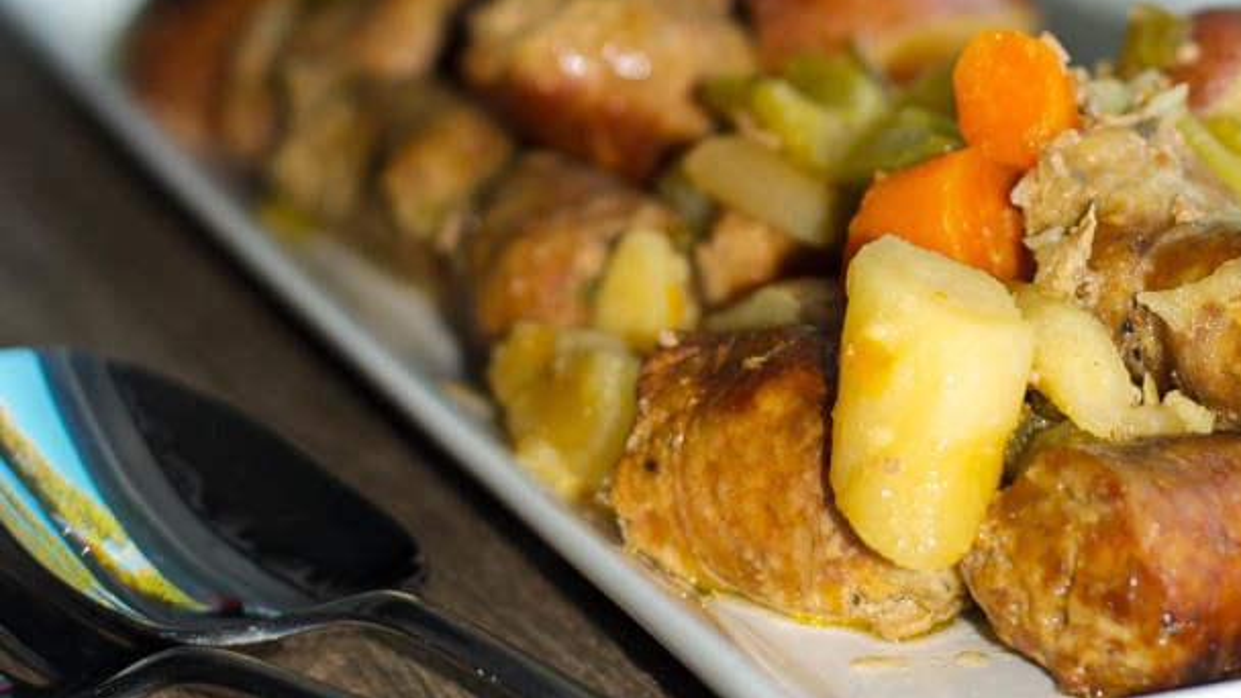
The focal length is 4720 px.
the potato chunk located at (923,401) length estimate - 41 millimeters
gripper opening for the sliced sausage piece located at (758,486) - 32 millimeters
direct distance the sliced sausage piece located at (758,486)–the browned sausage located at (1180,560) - 64 millimeters
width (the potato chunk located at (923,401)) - 24 millimeters
